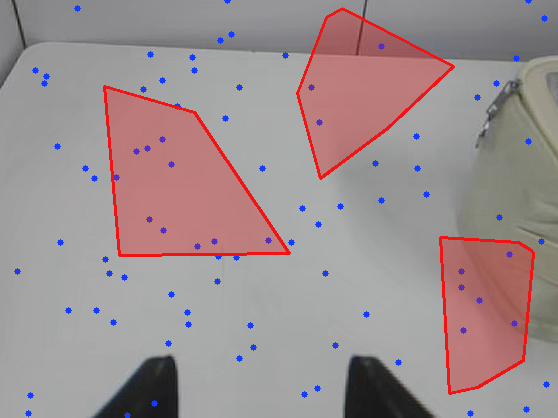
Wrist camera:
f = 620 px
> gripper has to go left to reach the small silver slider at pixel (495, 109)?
no
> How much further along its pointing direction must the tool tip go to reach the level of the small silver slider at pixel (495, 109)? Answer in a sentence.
That'd be 343 millimetres.
